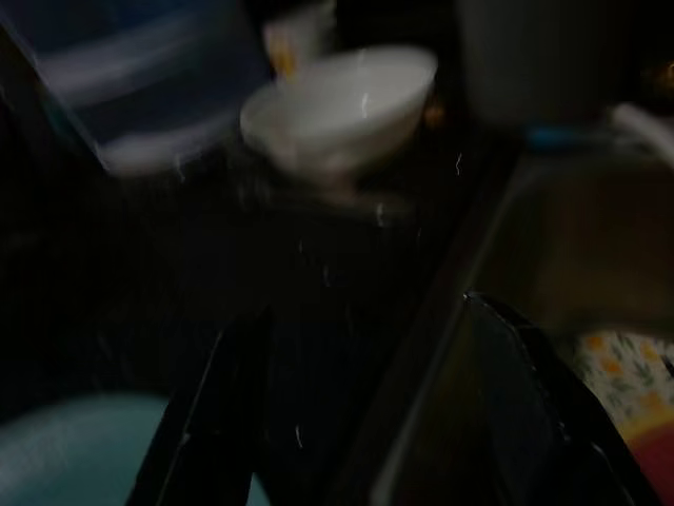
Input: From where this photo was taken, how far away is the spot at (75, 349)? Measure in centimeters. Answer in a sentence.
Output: Measured from the camera, the spot at (75, 349) is 26 centimetres away.
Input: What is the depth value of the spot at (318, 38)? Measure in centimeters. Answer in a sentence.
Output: The spot at (318, 38) appears at a camera distance of 43 centimetres.
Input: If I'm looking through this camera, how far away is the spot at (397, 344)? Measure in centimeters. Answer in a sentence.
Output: The distance from the camera to the spot at (397, 344) is 21 centimetres.
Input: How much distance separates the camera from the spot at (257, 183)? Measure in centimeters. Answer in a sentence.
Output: The estimated depth of the spot at (257, 183) from the camera is 36 centimetres.
